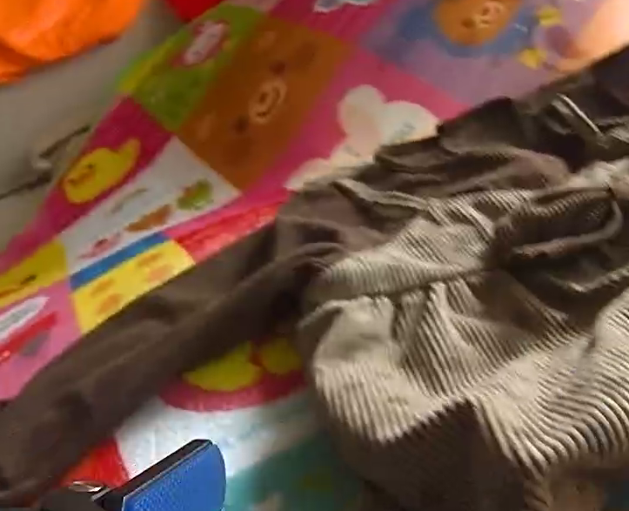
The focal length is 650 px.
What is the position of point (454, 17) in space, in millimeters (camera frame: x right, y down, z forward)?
(128, -231, 591)

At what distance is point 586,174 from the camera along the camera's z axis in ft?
1.28

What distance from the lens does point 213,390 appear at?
329mm

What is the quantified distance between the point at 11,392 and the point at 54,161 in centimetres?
69.4

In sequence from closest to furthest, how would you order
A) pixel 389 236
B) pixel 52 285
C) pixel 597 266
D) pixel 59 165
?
pixel 597 266
pixel 389 236
pixel 52 285
pixel 59 165

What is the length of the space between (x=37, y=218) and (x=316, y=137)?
0.43m

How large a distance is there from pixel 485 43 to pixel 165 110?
1.489 ft

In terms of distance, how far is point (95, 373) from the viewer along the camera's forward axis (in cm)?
35.1

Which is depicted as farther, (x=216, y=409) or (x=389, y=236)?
(x=389, y=236)

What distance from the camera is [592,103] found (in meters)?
0.48

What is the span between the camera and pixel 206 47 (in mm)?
846

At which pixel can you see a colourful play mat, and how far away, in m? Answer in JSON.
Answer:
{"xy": [272, 80], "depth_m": 0.711}

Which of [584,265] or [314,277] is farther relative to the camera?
[314,277]

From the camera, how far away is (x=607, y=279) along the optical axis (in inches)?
10.80

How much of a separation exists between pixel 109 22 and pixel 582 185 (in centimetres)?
97.1

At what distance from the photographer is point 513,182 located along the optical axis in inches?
15.97

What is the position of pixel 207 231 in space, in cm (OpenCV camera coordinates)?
(-8.7, -1.9, 52.5)

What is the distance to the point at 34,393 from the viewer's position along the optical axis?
0.35 meters
